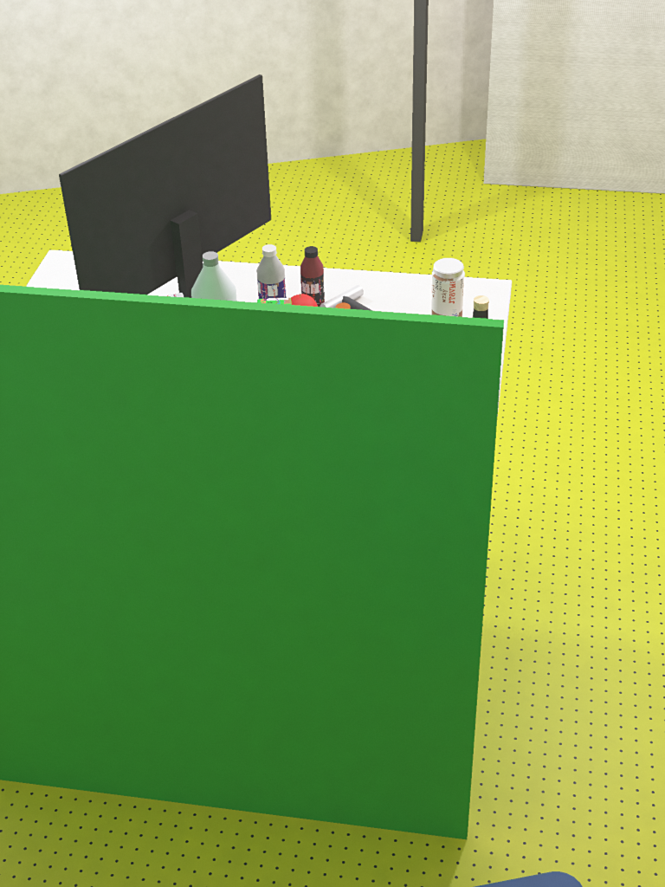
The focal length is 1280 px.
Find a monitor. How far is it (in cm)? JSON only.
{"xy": [171, 196], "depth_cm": 259.4}
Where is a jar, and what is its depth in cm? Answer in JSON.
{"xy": [448, 288], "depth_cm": 271.6}
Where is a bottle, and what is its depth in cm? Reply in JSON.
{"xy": [313, 275], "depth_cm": 279.9}
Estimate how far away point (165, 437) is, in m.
2.09
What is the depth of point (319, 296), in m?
2.84
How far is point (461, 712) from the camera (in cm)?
240.4
